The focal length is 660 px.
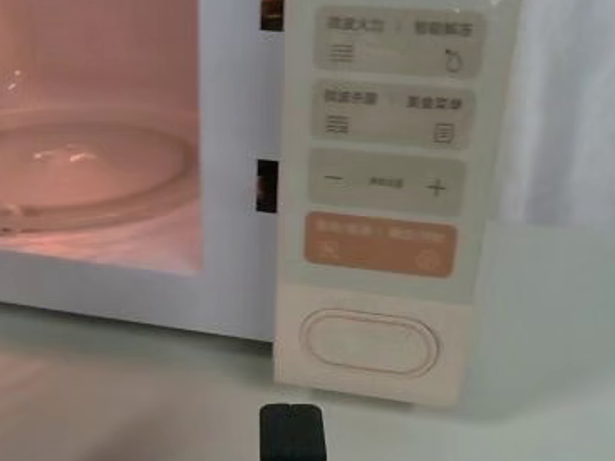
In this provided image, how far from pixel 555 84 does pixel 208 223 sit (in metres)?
0.377

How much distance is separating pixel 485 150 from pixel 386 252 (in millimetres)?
55

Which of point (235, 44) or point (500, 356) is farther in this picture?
point (500, 356)

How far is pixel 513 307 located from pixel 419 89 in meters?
0.207

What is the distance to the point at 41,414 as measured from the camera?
0.290 metres

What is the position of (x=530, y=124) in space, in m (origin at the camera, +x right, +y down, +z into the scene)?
(0.183, -0.088, 0.556)

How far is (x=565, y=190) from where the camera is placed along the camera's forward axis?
573 mm

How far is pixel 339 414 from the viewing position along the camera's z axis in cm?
30.7

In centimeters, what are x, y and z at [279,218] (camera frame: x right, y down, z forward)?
(-1.2, -0.5, 26.7)

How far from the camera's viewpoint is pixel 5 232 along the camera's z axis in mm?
344

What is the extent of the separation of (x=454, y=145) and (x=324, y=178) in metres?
0.050

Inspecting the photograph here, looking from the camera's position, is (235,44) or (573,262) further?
(573,262)

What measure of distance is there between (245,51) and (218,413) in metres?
0.162

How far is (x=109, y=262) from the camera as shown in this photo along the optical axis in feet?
1.054

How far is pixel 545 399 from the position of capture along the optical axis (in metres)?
0.327

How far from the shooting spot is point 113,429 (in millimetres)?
286

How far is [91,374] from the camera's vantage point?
0.318 m

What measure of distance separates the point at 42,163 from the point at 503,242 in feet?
1.068

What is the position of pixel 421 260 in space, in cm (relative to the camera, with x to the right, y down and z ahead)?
(4.4, 1.1, 26.4)

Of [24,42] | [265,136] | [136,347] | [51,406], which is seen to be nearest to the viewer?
[265,136]

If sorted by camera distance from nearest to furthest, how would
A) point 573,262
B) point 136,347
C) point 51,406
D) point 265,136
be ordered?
point 265,136 < point 51,406 < point 136,347 < point 573,262

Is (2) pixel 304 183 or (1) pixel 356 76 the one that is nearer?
(1) pixel 356 76

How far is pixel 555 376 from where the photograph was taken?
34.4 centimetres
